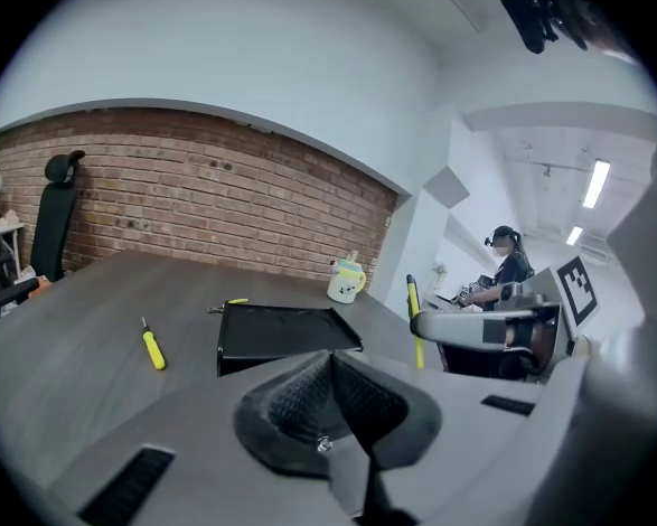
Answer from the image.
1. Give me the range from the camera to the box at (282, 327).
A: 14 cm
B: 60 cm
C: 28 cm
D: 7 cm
C: 28 cm
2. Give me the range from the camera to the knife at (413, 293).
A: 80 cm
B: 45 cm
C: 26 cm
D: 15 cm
D: 15 cm
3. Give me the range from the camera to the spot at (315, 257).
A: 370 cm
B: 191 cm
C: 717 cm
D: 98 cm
D: 98 cm
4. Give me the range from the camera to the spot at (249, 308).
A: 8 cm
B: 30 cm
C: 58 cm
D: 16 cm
B: 30 cm
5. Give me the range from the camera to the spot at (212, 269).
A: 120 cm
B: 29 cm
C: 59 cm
C: 59 cm
